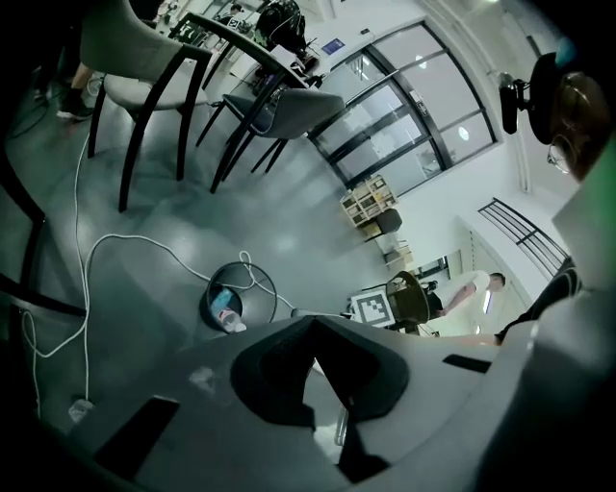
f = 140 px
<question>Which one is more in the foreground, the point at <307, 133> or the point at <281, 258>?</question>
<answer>the point at <281, 258></answer>
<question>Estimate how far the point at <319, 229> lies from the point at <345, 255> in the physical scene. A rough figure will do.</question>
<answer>50 centimetres</answer>
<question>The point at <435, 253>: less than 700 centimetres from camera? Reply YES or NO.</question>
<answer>YES</answer>
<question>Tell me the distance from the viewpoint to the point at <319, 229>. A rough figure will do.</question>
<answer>153 centimetres</answer>
